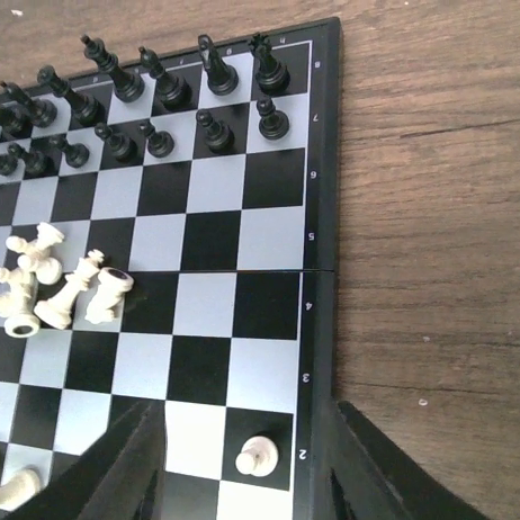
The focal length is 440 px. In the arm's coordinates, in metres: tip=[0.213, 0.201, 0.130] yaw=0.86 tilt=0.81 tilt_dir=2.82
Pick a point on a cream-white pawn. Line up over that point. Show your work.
Cream-white pawn: pixel (16, 492)
Where the gripper would land: (331, 418)
Error right in the picture ≈ -0.155 m
Error up in the picture ≈ -0.038 m
Picture right, in the arm's axes = (cos(yaw), sin(yaw)) = (cos(0.86), sin(0.86)) = (0.652, 0.758)
Picture up, in the arm's axes = (-sin(yaw), cos(yaw)) = (-0.758, 0.652)
Move = error right · picture right + error up · picture up = -0.155 · (0.652, 0.758) + (-0.038) · (-0.758, 0.652) = (-0.072, -0.142) m
Goal = tip + move = (0.213, 0.201) + (-0.072, -0.142) = (0.141, 0.059) m
Distance to move = √((-0.072)² + (-0.142)²) = 0.159 m
Lined up already (within 0.02 m)? 0.159 ≥ 0.02, so no
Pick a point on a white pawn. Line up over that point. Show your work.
White pawn: pixel (258, 456)
Where the gripper would land: (331, 418)
Error right in the picture ≈ -0.027 m
Error up in the picture ≈ -0.014 m
Picture right, in the arm's axes = (cos(yaw), sin(yaw)) = (cos(0.86), sin(0.86)) = (0.652, 0.758)
Picture up, in the arm's axes = (-sin(yaw), cos(yaw)) = (-0.758, 0.652)
Move = error right · picture right + error up · picture up = -0.027 · (0.652, 0.758) + (-0.014) · (-0.758, 0.652) = (-0.007, -0.030) m
Goal = tip + move = (0.213, 0.201) + (-0.007, -0.030) = (0.206, 0.171) m
Distance to move = √((-0.007)² + (-0.030)²) = 0.031 m
Lined up already (within 0.02 m)? 0.031 ≥ 0.02, so no
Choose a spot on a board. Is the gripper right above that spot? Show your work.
Board: pixel (223, 239)
Where the gripper would land: (331, 418)
Error right in the picture ≈ -0.050 m
Error up in the picture ≈ 0.086 m
Picture right, in the arm's axes = (cos(yaw), sin(yaw)) = (cos(0.86), sin(0.86)) = (0.652, 0.758)
Picture up, in the arm's axes = (-sin(yaw), cos(yaw)) = (-0.758, 0.652)
Move = error right · picture right + error up · picture up = -0.050 · (0.652, 0.758) + 0.086 · (-0.758, 0.652) = (-0.098, 0.018) m
Goal = tip + move = (0.213, 0.201) + (-0.098, 0.018) = (0.115, 0.219) m
Distance to move = √((-0.098)² + 0.018²) = 0.100 m
Lined up (within 0.02 m)? 0.100 ≥ 0.02, so no
